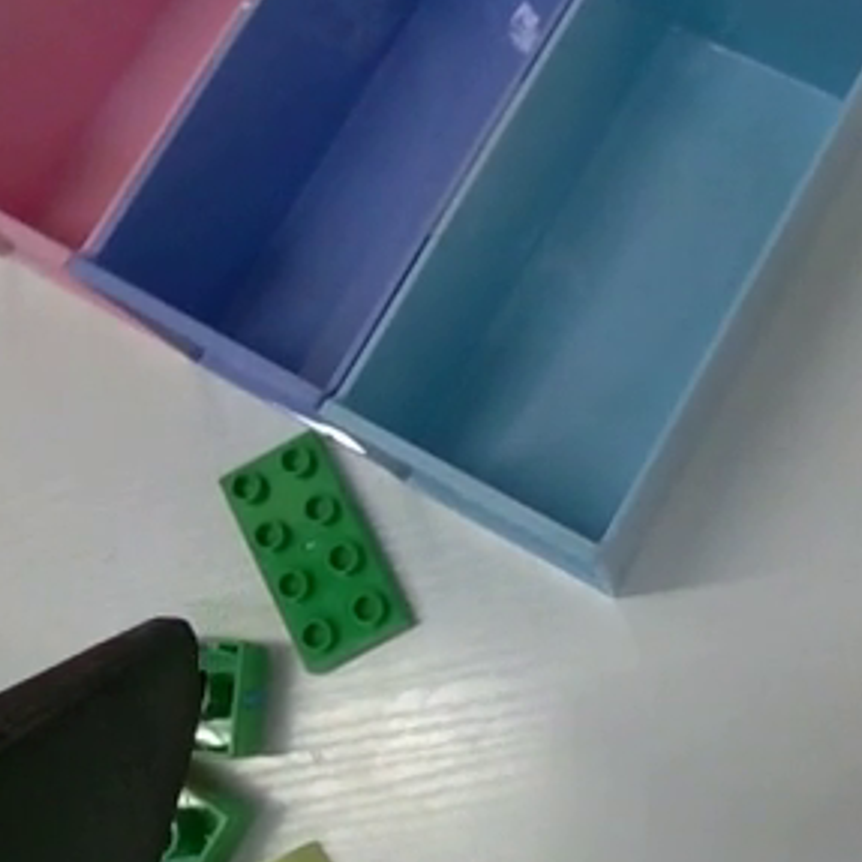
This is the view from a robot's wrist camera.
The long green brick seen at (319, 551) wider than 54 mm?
No.
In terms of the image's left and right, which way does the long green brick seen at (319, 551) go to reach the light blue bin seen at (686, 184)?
Right.
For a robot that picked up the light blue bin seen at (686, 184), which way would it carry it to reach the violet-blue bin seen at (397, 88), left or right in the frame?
Left.
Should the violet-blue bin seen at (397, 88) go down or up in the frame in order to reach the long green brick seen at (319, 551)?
Down.
